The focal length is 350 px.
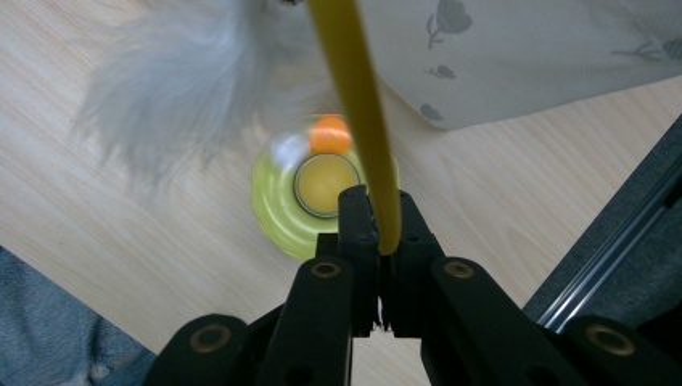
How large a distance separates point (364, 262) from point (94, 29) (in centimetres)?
27.1

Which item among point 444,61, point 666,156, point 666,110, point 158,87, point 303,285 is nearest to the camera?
point 303,285

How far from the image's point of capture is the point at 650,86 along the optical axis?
30.6 cm

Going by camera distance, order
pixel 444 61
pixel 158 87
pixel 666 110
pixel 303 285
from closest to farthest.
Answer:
pixel 303 285, pixel 444 61, pixel 158 87, pixel 666 110

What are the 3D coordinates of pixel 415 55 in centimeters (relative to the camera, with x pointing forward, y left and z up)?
(20.2, -4.4, 7.9)

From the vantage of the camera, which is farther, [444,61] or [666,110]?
[666,110]

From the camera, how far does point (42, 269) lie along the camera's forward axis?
0.803ft

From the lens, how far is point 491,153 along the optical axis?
288 mm

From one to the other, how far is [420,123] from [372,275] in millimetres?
217

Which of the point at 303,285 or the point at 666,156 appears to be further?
the point at 666,156

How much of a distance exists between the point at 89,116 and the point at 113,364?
7.51 inches

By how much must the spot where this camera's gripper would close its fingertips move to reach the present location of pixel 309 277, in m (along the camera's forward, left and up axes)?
(-0.041, 0.015, -0.011)

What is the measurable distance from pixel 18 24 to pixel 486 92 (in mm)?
305

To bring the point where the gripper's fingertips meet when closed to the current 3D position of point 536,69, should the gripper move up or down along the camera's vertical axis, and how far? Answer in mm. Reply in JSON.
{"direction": "up", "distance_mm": 59}

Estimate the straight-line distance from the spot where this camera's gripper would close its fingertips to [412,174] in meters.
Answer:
0.176

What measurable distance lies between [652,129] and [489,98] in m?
0.225

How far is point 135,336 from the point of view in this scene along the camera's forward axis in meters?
0.257

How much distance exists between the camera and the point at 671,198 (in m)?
1.065

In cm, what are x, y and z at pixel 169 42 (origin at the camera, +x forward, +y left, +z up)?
(24.8, 12.2, 10.7)

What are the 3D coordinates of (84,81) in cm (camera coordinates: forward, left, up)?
(24.2, 17.9, 7.8)

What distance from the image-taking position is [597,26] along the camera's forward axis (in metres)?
0.114

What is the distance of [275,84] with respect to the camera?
0.260 m

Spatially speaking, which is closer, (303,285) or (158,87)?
(303,285)

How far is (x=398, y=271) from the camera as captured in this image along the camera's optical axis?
0.079m

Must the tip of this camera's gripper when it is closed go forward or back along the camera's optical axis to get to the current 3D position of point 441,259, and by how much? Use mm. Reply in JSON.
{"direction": "back", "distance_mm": 37}

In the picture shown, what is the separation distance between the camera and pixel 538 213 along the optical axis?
11.74 inches

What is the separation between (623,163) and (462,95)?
0.675 ft
